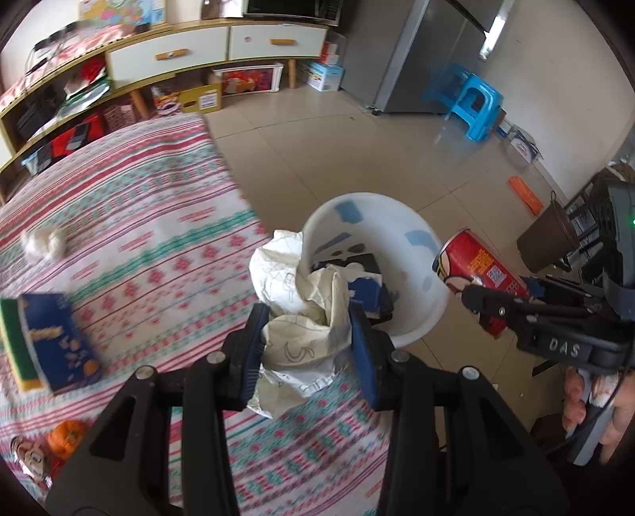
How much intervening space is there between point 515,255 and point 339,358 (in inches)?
45.28

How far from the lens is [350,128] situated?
950 millimetres

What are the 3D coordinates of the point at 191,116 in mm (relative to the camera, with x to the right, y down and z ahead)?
(-187, -214, 318)

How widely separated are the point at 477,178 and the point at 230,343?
4.572 ft

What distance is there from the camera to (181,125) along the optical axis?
299mm

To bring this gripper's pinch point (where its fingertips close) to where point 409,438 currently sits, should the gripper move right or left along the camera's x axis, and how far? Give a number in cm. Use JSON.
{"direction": "right", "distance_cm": 2.5}

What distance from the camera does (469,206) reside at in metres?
0.864

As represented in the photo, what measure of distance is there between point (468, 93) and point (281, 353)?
2.077 m

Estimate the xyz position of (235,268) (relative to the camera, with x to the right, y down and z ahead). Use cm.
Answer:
(-6.3, 1.6, 20.7)

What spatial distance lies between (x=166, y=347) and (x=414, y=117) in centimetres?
155.2

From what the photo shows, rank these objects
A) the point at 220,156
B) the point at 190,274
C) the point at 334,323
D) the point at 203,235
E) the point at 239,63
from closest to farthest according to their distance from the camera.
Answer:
the point at 334,323, the point at 190,274, the point at 203,235, the point at 220,156, the point at 239,63

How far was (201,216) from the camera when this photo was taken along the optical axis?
0.227m

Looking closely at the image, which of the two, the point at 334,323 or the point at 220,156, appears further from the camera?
the point at 220,156

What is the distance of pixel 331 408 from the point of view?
0.161m

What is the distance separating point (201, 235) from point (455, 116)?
2006mm

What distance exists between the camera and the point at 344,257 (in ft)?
1.362

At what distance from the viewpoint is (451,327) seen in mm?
568

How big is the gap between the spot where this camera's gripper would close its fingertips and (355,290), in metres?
0.193

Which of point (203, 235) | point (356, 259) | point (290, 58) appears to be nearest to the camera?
point (203, 235)

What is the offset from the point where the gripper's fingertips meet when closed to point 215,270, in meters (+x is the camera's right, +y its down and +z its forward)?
(-0.079, -0.017, 0.071)

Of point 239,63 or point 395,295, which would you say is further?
point 239,63

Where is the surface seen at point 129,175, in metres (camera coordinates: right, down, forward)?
(-0.215, -0.090, 0.229)

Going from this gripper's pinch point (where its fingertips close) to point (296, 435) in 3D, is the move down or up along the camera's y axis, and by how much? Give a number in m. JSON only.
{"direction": "down", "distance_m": 0.103}

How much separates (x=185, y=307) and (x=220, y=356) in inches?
4.91

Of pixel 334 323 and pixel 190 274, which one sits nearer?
pixel 334 323

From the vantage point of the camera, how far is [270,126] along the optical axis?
847 millimetres

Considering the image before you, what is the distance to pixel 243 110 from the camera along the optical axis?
882 mm
